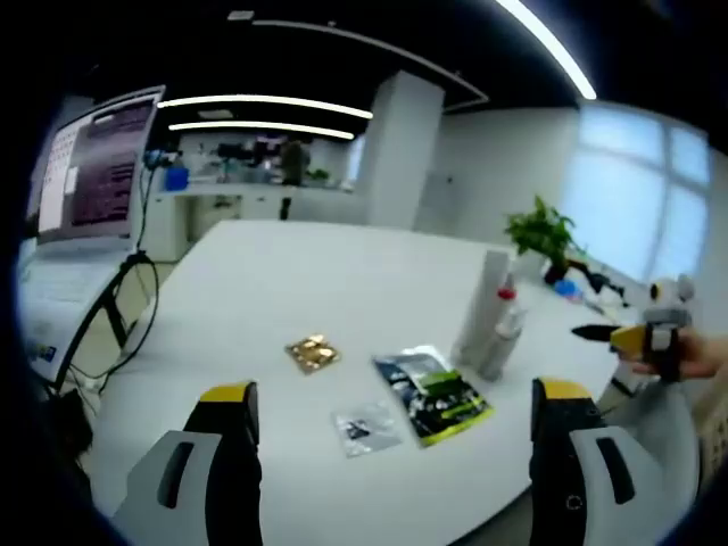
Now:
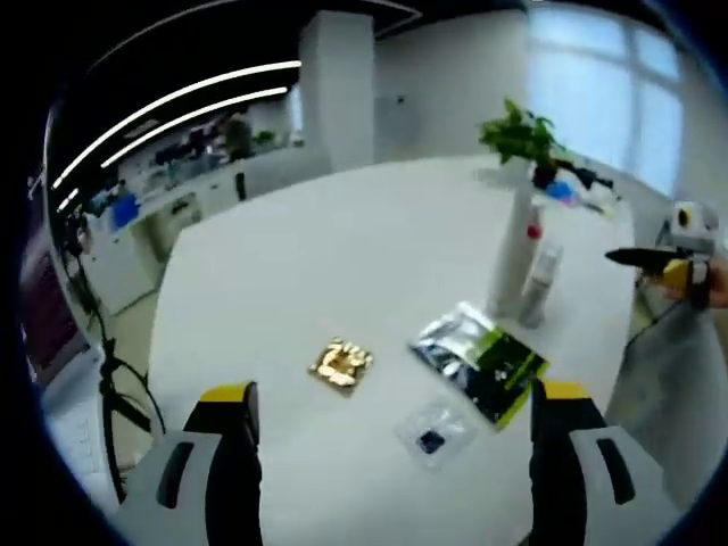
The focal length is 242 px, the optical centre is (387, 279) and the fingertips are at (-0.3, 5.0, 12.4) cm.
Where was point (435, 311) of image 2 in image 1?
[405, 343]
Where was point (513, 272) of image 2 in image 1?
[478, 323]
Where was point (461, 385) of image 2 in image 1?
[404, 400]
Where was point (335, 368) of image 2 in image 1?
[307, 353]
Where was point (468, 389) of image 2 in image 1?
[409, 405]
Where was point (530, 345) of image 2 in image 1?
[480, 392]
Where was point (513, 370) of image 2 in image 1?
[455, 404]
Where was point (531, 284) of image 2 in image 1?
[493, 338]
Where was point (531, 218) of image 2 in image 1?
[505, 283]
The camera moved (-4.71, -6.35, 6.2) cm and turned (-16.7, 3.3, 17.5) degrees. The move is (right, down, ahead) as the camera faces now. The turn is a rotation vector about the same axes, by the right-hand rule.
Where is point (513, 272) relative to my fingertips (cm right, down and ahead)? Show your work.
Same point in image 1: (478, 323)
Lens distortion: too large to triangulate
Depth: about 27.7 cm
Right of the camera: about 16.0 cm
Down from the camera: about -0.9 cm
From the fingertips = (right, down, depth) - fingertips = (16.0, -0.9, 27.7) - (-0.3, 5.0, 12.4) = (16.3, -5.9, 15.3) cm
Between the fingers? no
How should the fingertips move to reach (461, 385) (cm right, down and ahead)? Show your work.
Same point in image 1: (404, 400)
Lens distortion: small
Corrected for the turn = (404, 400) rotated by (16.7, -3.3, -17.5) degrees = (411, 314)
Parallax in y = 314 - 385 = -71 px
Pixels from centre = 314 - 279 = 35 px
Depth = (focal length * move down - pixels from centre * move ahead) / parallax = (242 * (-6.35) - 35 * 6.2) / (-71) = (-1536.7 - 217) / (-71) = -1753.7 / (-71) = 24.7 cm
Right of the camera: about 8.4 cm
Down from the camera: about 12.0 cm
From the fingertips = (right, down, depth) - fingertips = (8.4, 12.0, 24.7) - (-0.3, 5.0, 12.4) = (8.7, 7.0, 12.3) cm
Between the fingers? no
